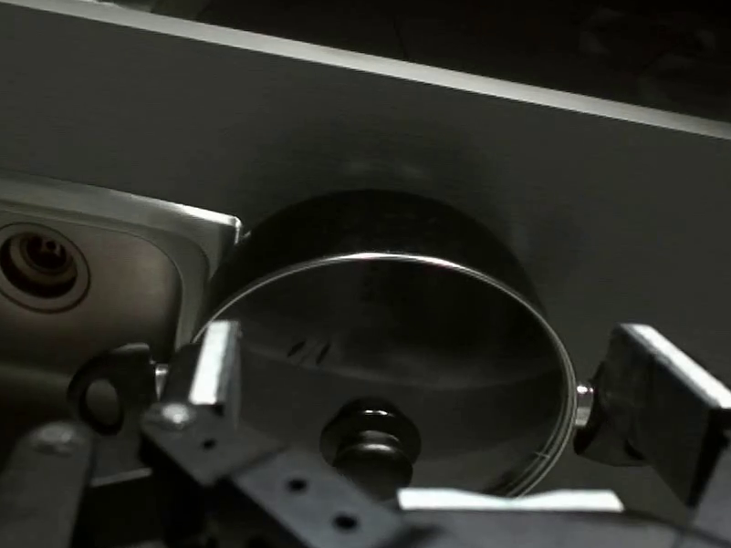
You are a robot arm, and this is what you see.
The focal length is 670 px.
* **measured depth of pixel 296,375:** 0.50 m.
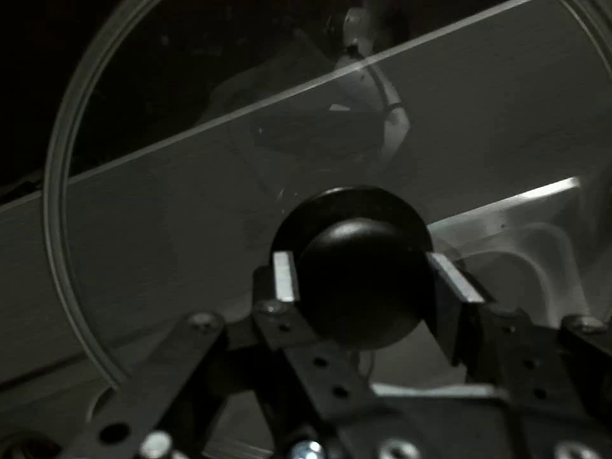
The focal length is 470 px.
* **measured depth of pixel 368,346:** 0.16 m.
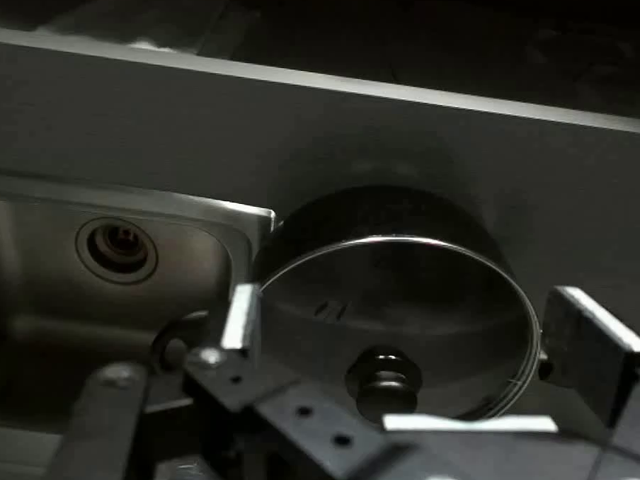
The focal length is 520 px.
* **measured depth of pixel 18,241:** 0.73 m.
